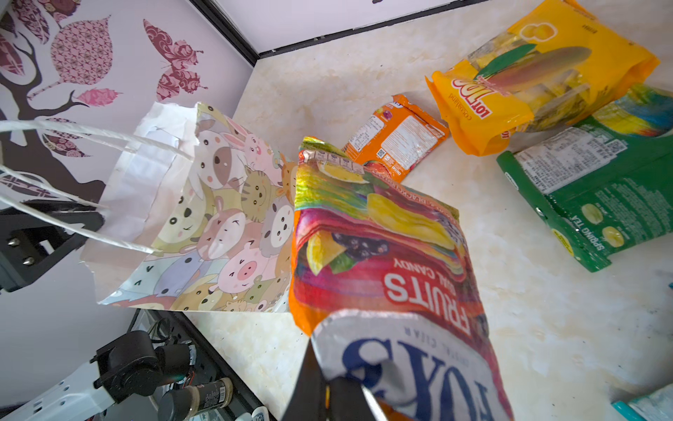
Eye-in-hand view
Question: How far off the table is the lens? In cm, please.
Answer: 34.4

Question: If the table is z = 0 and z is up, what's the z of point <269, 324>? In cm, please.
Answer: 0.0

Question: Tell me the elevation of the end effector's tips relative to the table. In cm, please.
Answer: 25.4

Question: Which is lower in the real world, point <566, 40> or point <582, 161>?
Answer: point <582, 161>

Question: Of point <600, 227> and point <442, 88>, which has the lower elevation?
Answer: point <600, 227>

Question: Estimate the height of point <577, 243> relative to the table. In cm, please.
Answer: 2.4

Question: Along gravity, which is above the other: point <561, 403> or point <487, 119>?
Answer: point <487, 119>

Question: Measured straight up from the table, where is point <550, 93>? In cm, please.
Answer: 6.7

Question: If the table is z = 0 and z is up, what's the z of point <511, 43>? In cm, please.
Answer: 5.9

